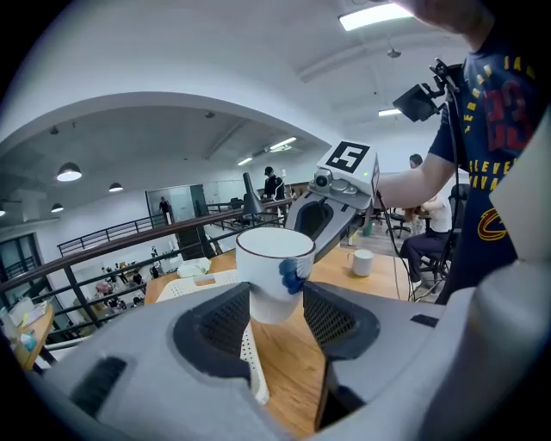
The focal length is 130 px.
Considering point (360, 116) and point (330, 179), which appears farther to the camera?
point (360, 116)

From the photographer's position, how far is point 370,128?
3153mm

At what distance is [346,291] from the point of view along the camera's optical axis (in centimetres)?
6.8

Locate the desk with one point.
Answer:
(286, 369)

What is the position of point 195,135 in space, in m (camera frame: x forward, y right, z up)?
(3.462, -2.601, 2.748)

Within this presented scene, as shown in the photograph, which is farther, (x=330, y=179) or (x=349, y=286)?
(x=349, y=286)

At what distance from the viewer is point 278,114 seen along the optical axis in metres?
1.548

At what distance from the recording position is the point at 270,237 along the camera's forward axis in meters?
0.134

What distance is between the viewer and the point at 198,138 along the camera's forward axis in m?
3.682

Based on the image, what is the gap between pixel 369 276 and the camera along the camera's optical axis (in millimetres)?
453

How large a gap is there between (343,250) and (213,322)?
31.78 inches

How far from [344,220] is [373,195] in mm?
61

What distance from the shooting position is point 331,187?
0.179 m

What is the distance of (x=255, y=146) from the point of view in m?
5.283

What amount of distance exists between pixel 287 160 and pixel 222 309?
6.204 metres

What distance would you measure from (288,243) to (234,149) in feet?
20.495

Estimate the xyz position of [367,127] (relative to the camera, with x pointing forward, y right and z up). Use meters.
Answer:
(3.213, 3.025, 2.995)

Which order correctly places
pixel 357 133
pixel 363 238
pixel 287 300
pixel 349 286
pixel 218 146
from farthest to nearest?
1. pixel 218 146
2. pixel 357 133
3. pixel 363 238
4. pixel 349 286
5. pixel 287 300
